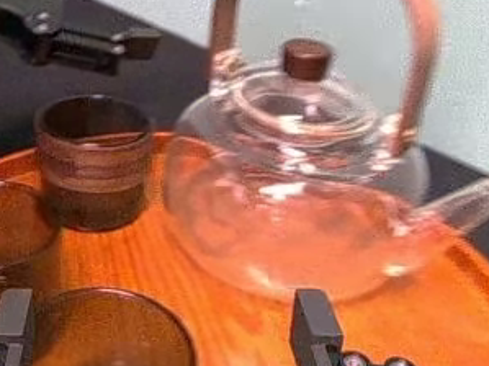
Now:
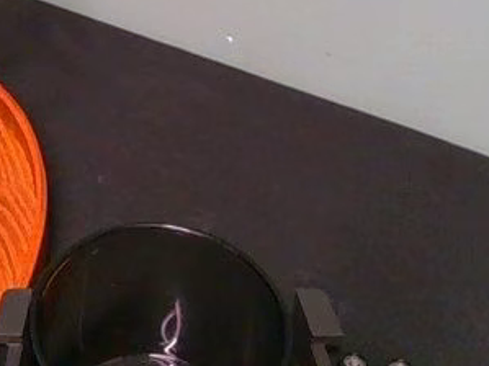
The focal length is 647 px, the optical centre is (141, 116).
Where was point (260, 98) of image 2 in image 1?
out of view
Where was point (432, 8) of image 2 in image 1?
out of view
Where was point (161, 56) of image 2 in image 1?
out of view
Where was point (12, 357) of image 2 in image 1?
on the gripper
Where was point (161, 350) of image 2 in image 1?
out of view
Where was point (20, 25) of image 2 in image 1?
hidden
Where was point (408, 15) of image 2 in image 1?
out of view
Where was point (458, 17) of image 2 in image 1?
out of view
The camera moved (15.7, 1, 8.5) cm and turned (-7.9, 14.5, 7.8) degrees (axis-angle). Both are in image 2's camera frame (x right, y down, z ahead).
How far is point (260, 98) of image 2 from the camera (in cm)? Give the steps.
Same point in image 1: out of view, so can't triangulate
Depth ≈ 36.5 cm
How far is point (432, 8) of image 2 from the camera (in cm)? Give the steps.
Same point in image 1: out of view, so can't triangulate
Depth ≈ 32.1 cm
